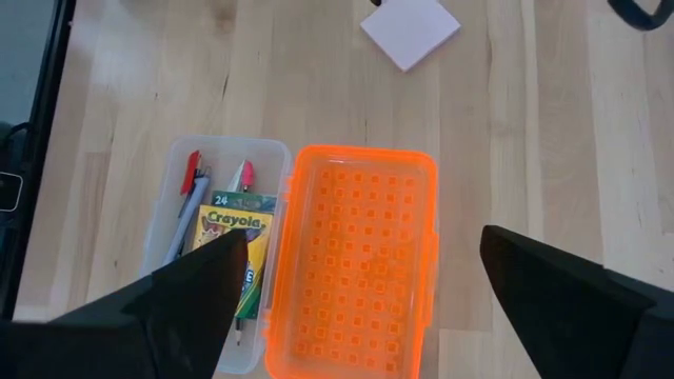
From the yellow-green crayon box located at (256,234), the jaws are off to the right as seen in the photo.
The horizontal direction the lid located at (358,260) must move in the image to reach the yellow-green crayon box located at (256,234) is left.
